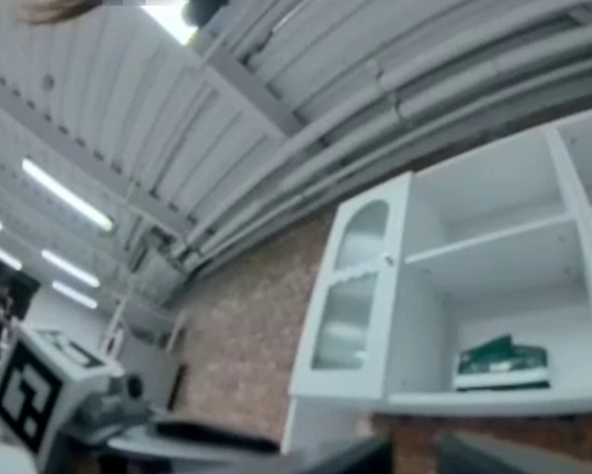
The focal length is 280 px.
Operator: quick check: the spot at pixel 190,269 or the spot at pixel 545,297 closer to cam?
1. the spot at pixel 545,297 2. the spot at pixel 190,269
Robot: 1.
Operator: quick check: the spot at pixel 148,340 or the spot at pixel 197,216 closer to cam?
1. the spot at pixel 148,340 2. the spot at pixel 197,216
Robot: 2.
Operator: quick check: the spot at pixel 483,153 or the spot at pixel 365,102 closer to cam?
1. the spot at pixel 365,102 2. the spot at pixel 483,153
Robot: 2.
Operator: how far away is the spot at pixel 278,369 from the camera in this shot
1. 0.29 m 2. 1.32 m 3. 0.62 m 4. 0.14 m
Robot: 2.
